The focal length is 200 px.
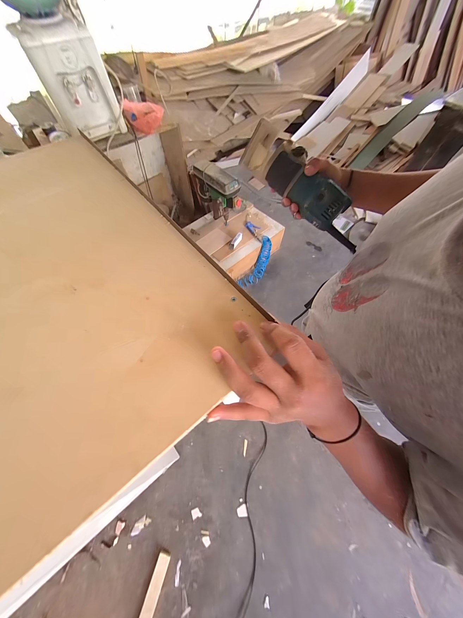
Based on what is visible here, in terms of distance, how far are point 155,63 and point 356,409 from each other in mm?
2403

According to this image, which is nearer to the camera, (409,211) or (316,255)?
(409,211)

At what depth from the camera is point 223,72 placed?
5.857ft

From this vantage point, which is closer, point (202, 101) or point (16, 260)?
point (16, 260)

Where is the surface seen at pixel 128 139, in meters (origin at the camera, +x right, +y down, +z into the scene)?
(-0.634, -1.041, 1.252)

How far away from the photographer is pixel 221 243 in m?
1.59

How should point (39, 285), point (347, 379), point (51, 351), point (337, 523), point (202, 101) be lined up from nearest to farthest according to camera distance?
point (51, 351) → point (39, 285) → point (347, 379) → point (337, 523) → point (202, 101)

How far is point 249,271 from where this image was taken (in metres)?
1.75

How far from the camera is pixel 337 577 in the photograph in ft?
3.06

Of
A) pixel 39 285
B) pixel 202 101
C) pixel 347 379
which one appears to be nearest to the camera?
pixel 39 285

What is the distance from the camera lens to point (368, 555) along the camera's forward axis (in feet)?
3.17

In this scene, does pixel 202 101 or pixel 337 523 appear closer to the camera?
pixel 337 523

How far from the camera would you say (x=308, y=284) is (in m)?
1.76

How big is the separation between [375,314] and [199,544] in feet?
4.46

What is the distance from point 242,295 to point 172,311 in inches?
3.02

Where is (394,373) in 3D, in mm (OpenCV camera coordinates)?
(170, 67, 213)

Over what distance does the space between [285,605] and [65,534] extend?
55.28 inches

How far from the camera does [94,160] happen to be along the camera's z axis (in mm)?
343

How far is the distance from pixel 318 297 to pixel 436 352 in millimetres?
251

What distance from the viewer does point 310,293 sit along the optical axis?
1721 mm

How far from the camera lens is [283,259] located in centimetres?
182.6

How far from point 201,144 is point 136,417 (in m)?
2.49

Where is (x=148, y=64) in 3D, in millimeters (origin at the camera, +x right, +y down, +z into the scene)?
(-608, -1798, 1502)
